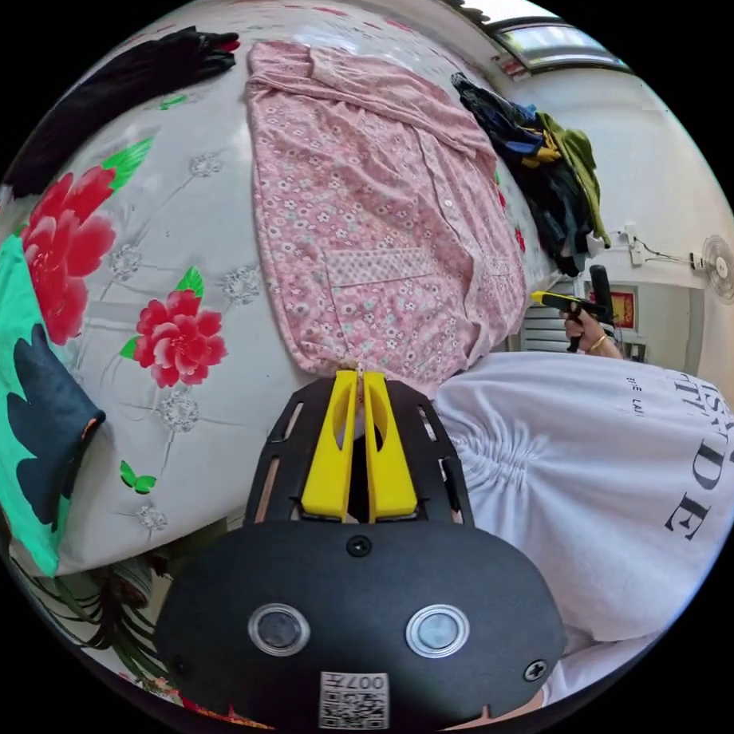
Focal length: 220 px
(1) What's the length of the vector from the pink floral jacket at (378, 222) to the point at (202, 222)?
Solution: 241 millimetres.
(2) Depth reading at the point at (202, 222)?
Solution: 175 millimetres.
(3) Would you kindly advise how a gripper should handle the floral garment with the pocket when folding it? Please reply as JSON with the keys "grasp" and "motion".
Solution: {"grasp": "pinch the fabric gently at an edge or corner", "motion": "lift slowly and fold it over, keeping the cloth smooth"}
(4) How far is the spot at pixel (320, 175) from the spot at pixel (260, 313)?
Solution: 209 millimetres.
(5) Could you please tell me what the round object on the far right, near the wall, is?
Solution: It is an electric fan.
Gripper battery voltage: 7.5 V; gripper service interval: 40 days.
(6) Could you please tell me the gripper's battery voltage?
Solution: The gripper's battery voltage is 7.5 V.
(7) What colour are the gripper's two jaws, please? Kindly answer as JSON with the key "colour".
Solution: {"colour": "yellow"}
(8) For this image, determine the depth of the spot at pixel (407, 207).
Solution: 296 millimetres.
